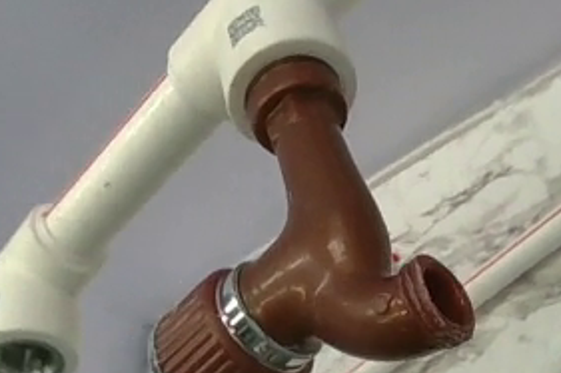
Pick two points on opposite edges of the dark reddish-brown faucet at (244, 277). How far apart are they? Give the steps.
Actual size: about 6.5 cm
Opposite edges: (155, 330), (374, 200)
Apparent size = sqrt((374 - 155)^2 + (330 - 200)^2) = 255 px
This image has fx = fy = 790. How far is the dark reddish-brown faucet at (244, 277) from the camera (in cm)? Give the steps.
Depth = focal length * actual size / apparent size = 790 * 6.5 / 255 = 20.1 cm
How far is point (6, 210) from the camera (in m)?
0.936
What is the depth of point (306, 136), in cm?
19.3
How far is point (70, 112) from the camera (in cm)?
79.2
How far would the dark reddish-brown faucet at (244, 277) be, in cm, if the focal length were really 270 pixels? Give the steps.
Depth = focal length * actual size / apparent size = 270 * 6.5 / 255 = 6.9 cm
